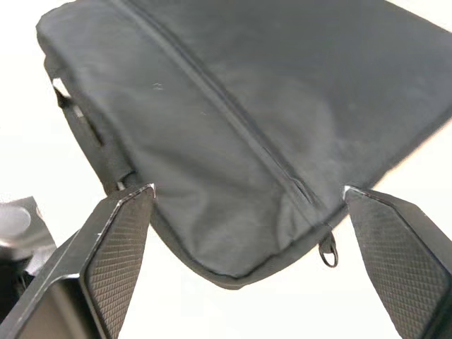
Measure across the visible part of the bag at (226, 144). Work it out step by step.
Real size ≈ 27.8 cm
Edges: (80, 144), (419, 144)
Size in the image = 419 − 80 = 339 px
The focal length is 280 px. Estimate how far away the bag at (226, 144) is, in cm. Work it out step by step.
Distance from the camera = focal length × real size / size in the image = 280 × 27.8 / 339 = 23.0 cm
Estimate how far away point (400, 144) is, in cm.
20.8
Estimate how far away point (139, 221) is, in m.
0.088
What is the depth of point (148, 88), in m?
0.238
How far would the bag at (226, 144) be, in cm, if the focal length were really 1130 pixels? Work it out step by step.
Distance from the camera = focal length × real size / size in the image = 1130 × 27.8 / 339 = 92.7 cm
